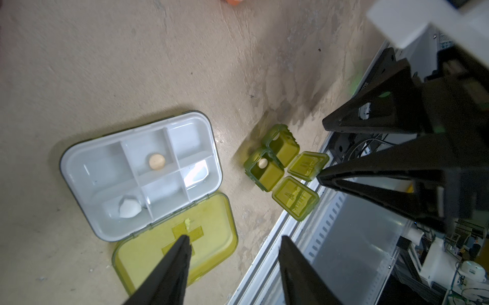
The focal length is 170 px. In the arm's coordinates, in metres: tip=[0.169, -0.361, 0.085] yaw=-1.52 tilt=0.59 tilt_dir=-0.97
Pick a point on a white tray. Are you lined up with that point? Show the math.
White tray: at (107, 173)
Where the gripper would land: (201, 199)
Gap right in the picture: about -0.062 m
Gap up in the picture: about 0.031 m
Picture right, in the arm's axes = (cos(yaw), sin(yaw)) = (cos(-1.52), sin(-1.52)) = (0.051, -0.999)
Picture up, in the arm's axes = (-sin(yaw), cos(yaw)) = (0.999, 0.051)
Move = gap right * picture right + gap up * picture up = -0.062 * (0.051, -0.999) + 0.031 * (0.999, 0.051) = (0.028, 0.064) m
Target = tip + move = (0.169, -0.361) + (0.028, 0.064) = (0.197, -0.297) m
Distance to move = sqrt(0.028^2 + 0.064^2) = 0.070 m
Lined up (within 0.02 m)? 0.070 >= 0.02, so no
